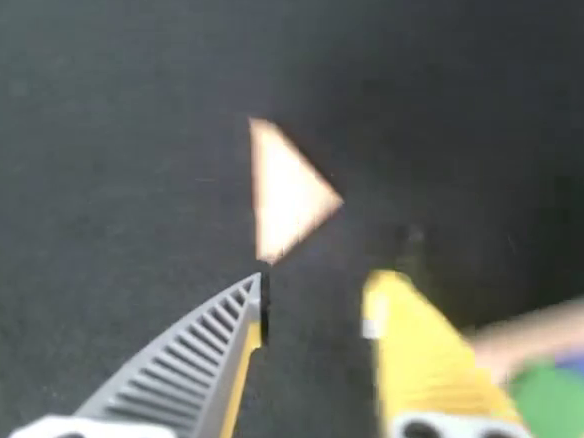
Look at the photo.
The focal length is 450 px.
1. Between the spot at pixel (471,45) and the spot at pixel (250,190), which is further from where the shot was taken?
The spot at pixel (250,190) is further away.
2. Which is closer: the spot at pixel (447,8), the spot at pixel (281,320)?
The spot at pixel (447,8) is the nearer one.
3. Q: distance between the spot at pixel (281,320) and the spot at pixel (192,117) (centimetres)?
Roughly 7.6 centimetres in a straight line.
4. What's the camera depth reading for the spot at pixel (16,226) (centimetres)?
Depth: 16.3 centimetres.
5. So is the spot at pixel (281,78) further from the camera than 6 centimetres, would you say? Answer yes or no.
yes
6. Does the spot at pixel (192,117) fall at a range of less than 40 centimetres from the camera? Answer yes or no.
yes
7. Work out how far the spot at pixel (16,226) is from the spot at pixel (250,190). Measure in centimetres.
roughly 8.6 centimetres
